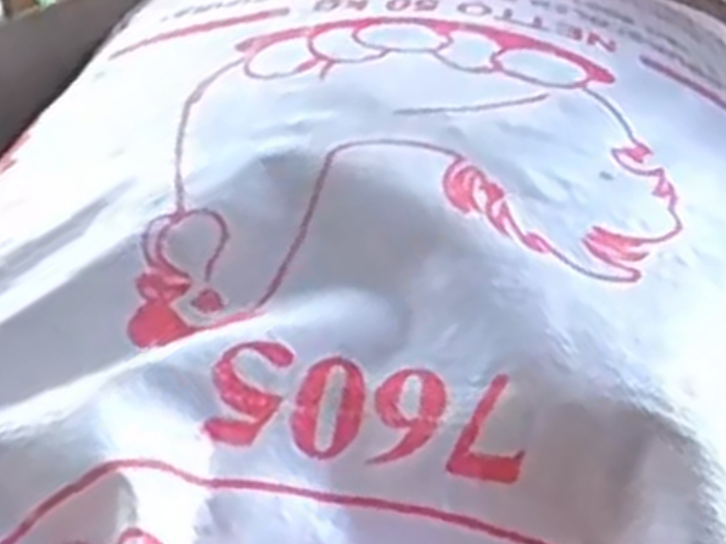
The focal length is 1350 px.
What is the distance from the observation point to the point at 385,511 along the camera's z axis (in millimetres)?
556

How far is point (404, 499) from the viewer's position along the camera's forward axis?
0.555 metres

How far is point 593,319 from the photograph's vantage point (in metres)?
0.565

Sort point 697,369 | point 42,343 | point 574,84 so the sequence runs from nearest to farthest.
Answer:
point 697,369 < point 42,343 < point 574,84

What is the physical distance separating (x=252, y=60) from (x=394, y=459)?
0.820ft

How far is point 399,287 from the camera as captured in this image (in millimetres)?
605

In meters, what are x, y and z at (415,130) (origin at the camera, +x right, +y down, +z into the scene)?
(0.025, -0.068, 0.644)

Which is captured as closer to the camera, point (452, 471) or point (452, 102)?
point (452, 471)

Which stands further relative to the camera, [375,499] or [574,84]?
[574,84]

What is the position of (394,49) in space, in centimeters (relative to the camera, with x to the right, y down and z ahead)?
(1.6, -11.6, 70.0)

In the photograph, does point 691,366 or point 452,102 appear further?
point 452,102

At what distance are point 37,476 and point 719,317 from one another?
0.291 meters

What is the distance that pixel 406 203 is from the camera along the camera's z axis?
2.005 feet

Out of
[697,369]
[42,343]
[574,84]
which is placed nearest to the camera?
[697,369]

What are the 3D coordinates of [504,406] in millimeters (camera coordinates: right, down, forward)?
(58, 55, 554)

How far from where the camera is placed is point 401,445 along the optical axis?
0.562 metres

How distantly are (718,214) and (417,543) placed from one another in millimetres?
215

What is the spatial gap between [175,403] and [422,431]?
0.103m

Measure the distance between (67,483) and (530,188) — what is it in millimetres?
237

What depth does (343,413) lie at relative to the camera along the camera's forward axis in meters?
0.576

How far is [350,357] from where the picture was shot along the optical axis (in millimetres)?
591

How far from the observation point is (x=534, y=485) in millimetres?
543

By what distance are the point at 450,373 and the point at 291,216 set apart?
11.3 centimetres
